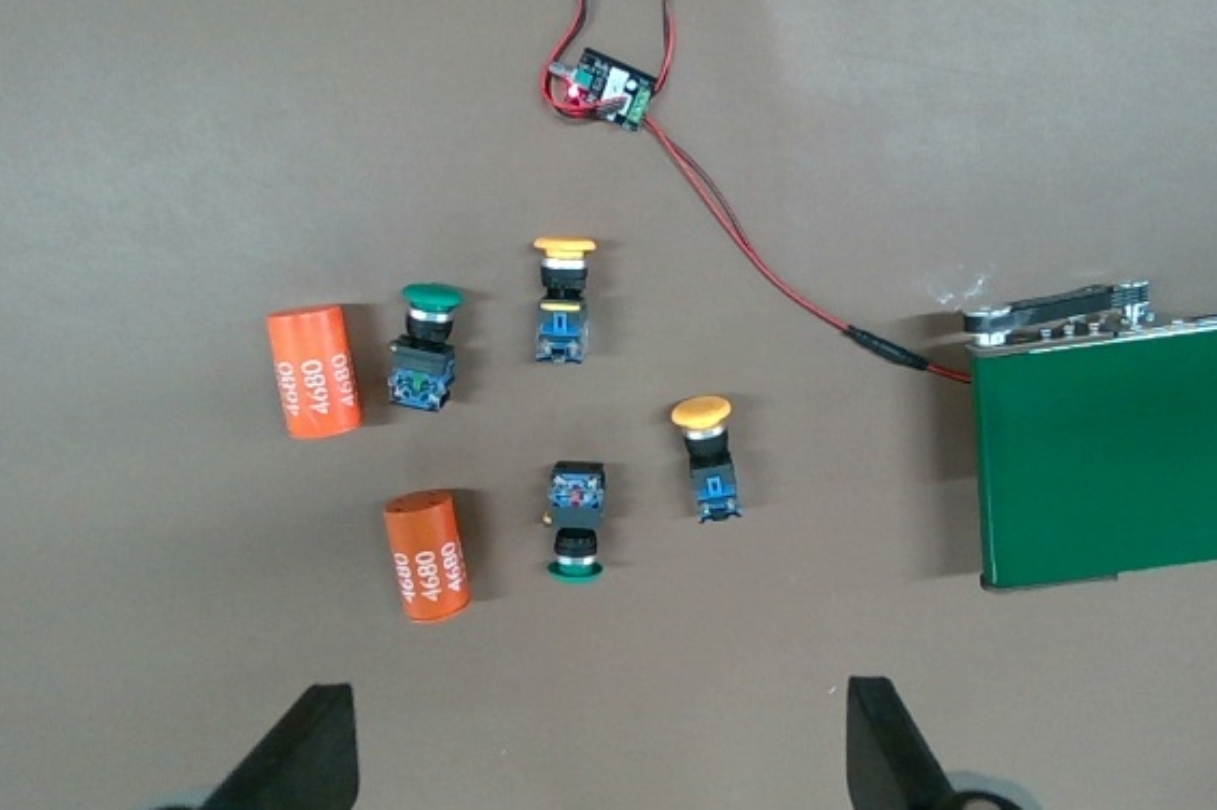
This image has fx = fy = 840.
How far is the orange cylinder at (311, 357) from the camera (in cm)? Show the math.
Physical span ≈ 8.2 cm
Opposite edges: (303, 309), (326, 437)
Span in pixels = sqrt((326 - 303)^2 + (437 - 309)^2) = 130 px
Distance from the camera = focal length * physical span / span in pixels = 840 * 8.2 / 130 = 53.0 cm
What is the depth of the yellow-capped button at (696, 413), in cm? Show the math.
Physical span ≈ 3.6 cm
Opposite edges: (673, 413), (729, 413)
Span in pixels = 729 - 673 = 56 px
Distance from the camera = focal length * physical span / span in pixels = 840 * 3.6 / 56 = 54.0 cm
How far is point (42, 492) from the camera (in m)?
0.586
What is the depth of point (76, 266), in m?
0.552
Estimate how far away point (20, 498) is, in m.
0.587
